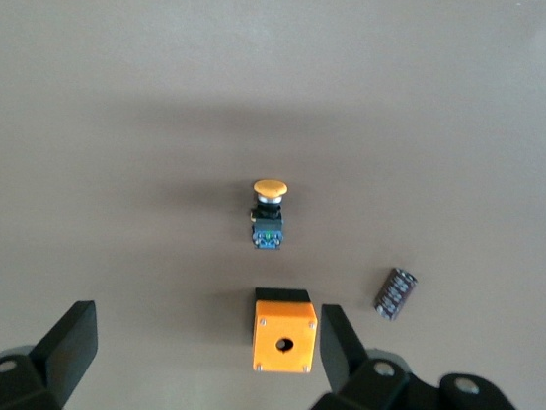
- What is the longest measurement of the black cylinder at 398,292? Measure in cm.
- Roughly 6.4 cm.
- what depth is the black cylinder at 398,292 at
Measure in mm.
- Somewhere near 484 mm.
